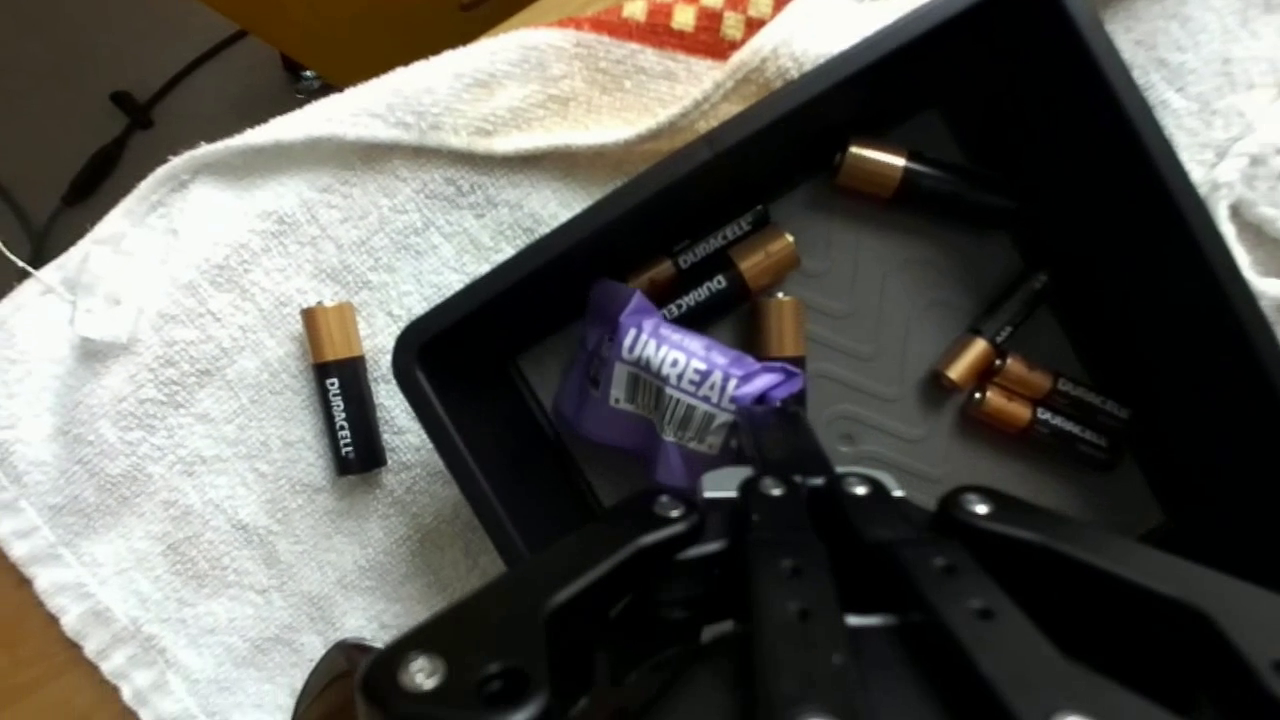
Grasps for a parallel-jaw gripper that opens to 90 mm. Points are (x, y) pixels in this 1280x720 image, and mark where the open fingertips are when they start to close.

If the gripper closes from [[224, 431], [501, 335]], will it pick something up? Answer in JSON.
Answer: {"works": false, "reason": "blocked"}

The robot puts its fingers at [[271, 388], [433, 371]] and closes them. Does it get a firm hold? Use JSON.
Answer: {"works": false, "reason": "blocked"}

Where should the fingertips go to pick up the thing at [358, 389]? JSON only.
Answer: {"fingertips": [[312, 243], [387, 524]]}

